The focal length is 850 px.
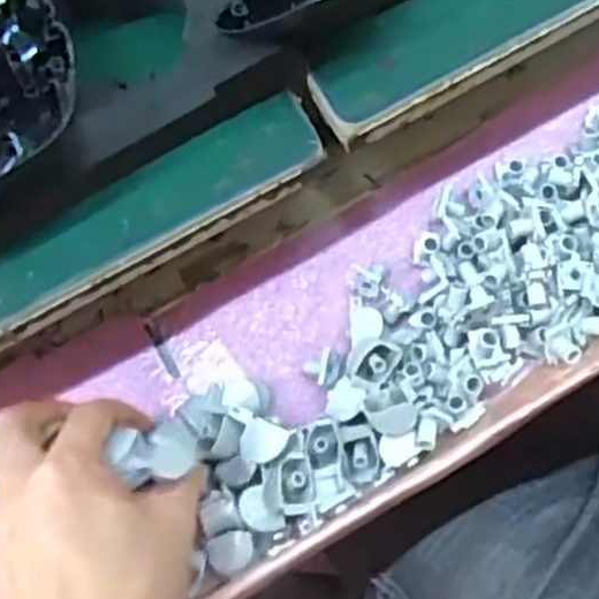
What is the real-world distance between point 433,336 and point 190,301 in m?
0.143

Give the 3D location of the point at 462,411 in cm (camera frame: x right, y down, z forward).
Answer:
(8.6, 5.7, 44.2)

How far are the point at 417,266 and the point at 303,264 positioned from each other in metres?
0.067

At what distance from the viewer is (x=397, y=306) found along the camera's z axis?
47.0 cm

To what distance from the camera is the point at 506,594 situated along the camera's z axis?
1.529 feet

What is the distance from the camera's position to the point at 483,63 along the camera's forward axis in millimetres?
411

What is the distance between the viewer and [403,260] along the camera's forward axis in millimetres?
486

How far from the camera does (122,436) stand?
0.414 meters

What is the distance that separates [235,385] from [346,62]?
0.603 ft

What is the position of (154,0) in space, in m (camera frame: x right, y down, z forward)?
(-0.075, -0.157, 0.436)

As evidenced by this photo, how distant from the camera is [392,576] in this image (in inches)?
19.91

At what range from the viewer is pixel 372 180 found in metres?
0.510

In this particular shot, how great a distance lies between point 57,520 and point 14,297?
10.8 cm

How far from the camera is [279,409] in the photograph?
1.555 feet

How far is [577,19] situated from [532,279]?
0.139 m

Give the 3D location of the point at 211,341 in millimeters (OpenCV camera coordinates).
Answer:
(-48, 22, 494)

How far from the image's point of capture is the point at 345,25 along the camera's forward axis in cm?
42.7
